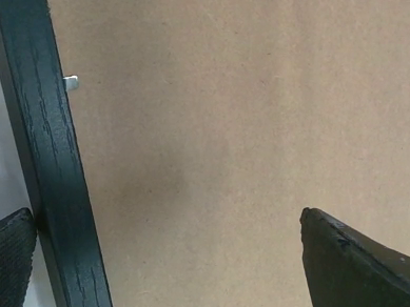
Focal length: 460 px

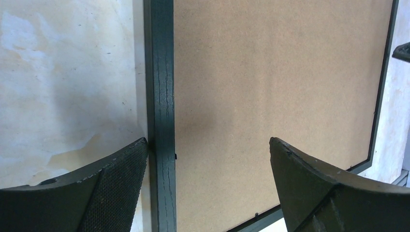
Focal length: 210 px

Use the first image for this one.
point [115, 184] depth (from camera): 161 millimeters.
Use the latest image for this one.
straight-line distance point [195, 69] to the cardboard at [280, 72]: 106 millimeters.
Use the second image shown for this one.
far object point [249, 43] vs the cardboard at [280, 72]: The cardboard at [280, 72].
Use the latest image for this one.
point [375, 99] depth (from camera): 398 millimeters.
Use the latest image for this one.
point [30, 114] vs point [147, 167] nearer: Point [30, 114].
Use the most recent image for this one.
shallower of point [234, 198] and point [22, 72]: Point [22, 72].
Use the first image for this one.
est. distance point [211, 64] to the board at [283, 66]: 41 millimeters.
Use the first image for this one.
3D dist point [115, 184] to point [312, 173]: 109 millimeters.
